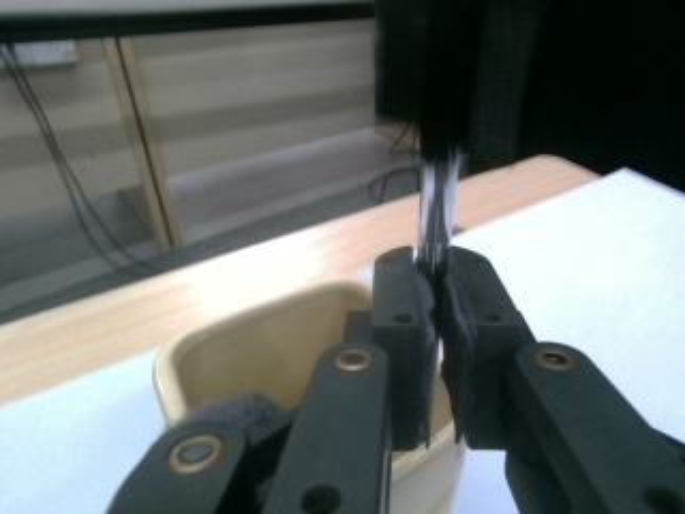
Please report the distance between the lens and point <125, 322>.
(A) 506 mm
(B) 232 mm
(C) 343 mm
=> C
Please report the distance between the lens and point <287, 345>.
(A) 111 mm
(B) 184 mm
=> B
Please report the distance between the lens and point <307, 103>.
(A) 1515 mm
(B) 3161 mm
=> A
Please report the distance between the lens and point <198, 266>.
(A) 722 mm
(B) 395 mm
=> B
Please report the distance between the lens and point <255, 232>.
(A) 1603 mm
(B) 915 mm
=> A
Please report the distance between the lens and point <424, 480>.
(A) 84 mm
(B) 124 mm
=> B
